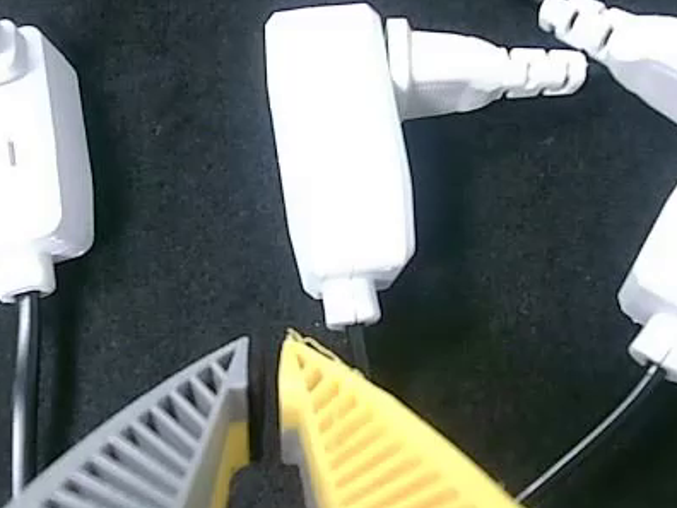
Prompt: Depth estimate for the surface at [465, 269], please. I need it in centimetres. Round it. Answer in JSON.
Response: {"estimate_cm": 15}

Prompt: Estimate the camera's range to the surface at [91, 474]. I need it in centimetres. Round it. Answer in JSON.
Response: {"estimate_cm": 9}

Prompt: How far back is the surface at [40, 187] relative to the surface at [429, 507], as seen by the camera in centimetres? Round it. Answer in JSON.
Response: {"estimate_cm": 6}

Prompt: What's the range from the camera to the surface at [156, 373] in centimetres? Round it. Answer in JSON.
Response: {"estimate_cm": 15}

